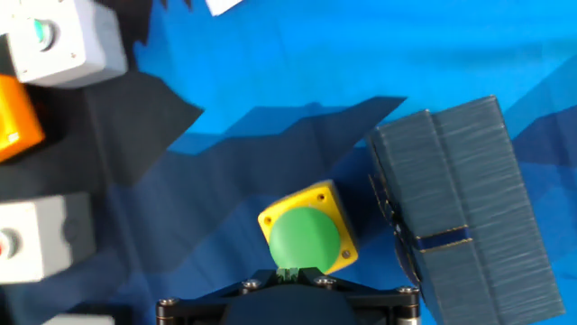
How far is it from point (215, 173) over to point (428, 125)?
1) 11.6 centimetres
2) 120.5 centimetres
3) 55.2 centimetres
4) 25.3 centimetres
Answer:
4
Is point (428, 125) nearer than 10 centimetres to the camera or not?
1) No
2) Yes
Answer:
1
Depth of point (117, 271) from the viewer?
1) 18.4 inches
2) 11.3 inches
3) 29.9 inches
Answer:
1
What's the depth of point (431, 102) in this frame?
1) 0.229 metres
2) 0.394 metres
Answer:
2
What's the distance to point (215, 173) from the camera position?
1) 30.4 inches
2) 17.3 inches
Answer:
2
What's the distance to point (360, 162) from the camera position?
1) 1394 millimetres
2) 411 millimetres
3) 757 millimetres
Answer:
2
